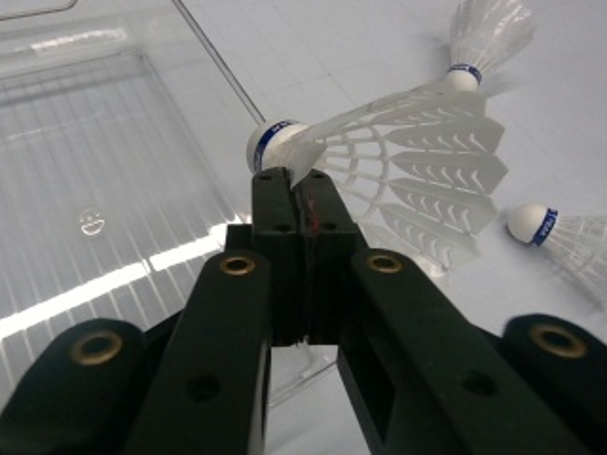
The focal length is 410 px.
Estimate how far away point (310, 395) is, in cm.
20.2
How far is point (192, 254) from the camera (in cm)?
22.6
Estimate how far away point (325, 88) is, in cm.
30.8
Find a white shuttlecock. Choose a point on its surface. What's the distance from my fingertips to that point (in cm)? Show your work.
Where the fingertips would meet: pixel (284, 210), depth ~ 10.8 cm
White shuttlecock: pixel (492, 23), depth ~ 30.9 cm
Forward = object depth - fingertip depth = 30.9 - 10.8 = 20.1 cm
Right of the fingertips ~ 16.6 cm
Down from the fingertips ~ -15.0 cm
Straight-line distance = sqrt(forward**2 + right**2 + down**2) = sqrt(20.1**2 + 16.6**2 + (-15.0)**2) = 30.1 cm
